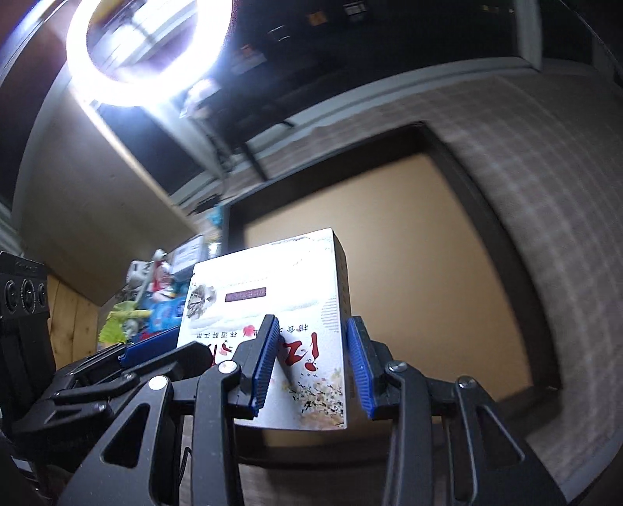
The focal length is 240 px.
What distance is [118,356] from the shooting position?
0.117 m

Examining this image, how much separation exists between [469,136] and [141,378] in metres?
0.444

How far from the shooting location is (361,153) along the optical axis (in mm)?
297

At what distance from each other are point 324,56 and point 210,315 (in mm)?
473

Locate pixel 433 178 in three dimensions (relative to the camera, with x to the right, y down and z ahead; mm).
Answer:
(157, -106, 272)

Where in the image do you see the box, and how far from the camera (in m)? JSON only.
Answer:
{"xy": [265, 288], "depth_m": 0.135}

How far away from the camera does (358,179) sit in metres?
0.319

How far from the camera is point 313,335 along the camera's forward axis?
4.35 inches

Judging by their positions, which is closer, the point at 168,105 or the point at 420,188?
the point at 420,188

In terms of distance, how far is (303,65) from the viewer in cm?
34.4

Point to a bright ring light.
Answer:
(144, 43)

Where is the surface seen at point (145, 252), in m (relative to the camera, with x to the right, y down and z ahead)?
(-0.365, -0.016, 0.435)

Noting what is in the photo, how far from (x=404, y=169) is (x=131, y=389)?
35.2 cm

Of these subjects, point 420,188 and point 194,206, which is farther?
point 194,206

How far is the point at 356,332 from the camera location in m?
0.100

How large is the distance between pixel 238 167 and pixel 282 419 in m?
0.479

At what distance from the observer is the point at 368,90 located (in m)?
0.388

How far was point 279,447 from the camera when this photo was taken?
0.209 metres

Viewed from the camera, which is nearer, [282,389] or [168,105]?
[282,389]

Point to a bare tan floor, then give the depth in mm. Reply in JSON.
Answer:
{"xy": [428, 253], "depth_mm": 239}
